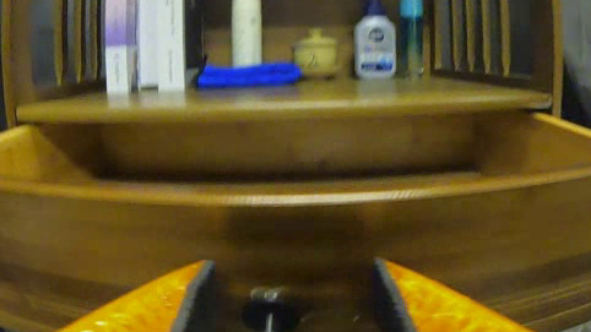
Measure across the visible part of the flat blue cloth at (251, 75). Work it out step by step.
Physical size: about 13.7 cm
Opposite edges: (196, 78), (301, 74)
Apparent size = sqrt((301 - 196)^2 + (78 - 74)^2) = 105 px
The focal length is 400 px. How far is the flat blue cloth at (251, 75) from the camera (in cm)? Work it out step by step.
Distance = focal length * physical size / apparent size = 400 * 13.7 / 105 = 52.2 cm
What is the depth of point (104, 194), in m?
0.161
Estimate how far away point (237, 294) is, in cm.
16.8
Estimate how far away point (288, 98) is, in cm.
39.8
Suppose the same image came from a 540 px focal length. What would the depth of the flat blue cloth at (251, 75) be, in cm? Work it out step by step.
Distance = focal length * physical size / apparent size = 540 * 13.7 / 105 = 70.5 cm
